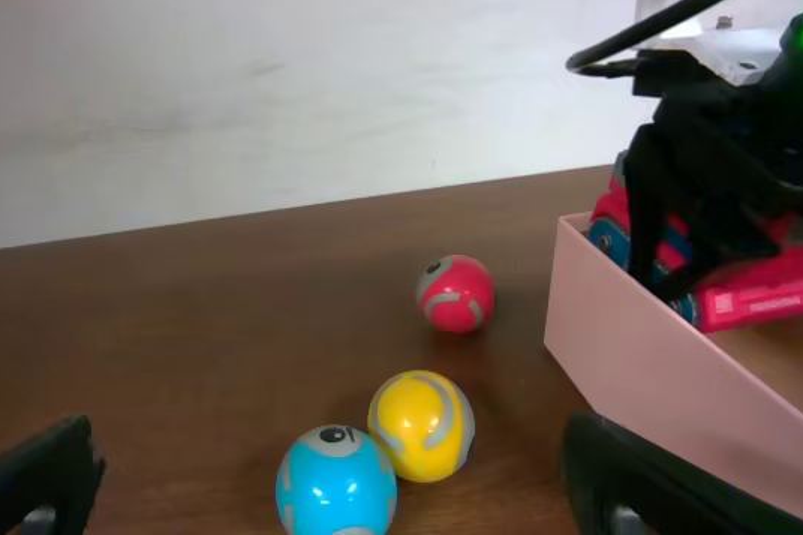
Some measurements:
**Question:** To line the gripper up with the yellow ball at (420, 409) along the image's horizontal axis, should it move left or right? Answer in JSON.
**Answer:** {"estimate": "right"}

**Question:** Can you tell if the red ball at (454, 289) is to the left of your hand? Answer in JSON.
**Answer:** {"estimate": false}

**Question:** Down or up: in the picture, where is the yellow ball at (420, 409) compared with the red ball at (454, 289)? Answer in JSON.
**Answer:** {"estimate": "down"}

